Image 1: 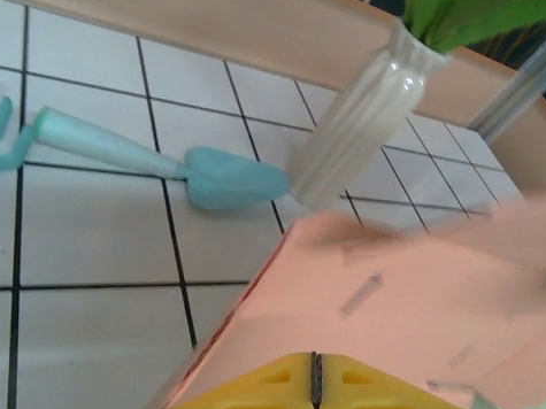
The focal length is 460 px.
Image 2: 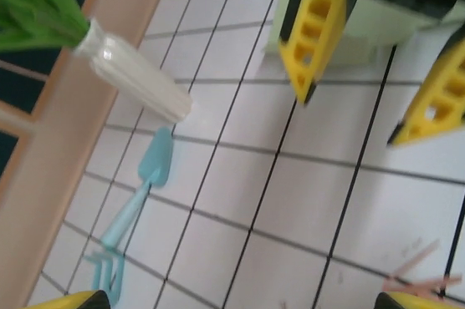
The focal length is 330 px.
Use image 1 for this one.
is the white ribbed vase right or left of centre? right
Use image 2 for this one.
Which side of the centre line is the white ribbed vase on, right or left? left
